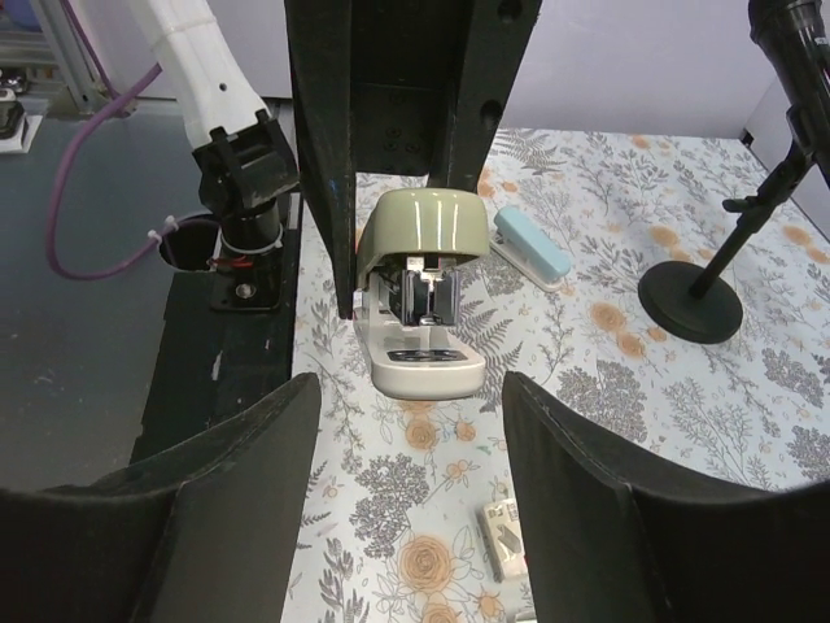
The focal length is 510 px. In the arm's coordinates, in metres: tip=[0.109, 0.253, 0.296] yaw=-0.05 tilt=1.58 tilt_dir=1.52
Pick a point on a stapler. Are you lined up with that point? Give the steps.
Stapler: at (422, 232)
Where the gripper would land if it went straight down: (410, 382)
Error right in the image ≈ -0.002 m
Error up in the image ≈ 0.009 m
Image right, in the arm's axes = (cos(yaw), sin(yaw)) = (cos(-0.05), sin(-0.05)) = (0.999, -0.050)
Image up, in the arm's axes = (-sin(yaw), cos(yaw)) = (0.050, 0.999)
Move = error right · image right + error up · image up = -0.002 · (0.999, -0.050) + 0.009 · (0.050, 0.999) = (-0.002, 0.009) m
Goal = tip + move = (0.109, 0.253) + (-0.002, 0.009) = (0.107, 0.262) m
Length of the move = √((-0.002)² + 0.009²) = 0.009 m
Lined up (within 0.02 m)? 0.009 < 0.02, so yes
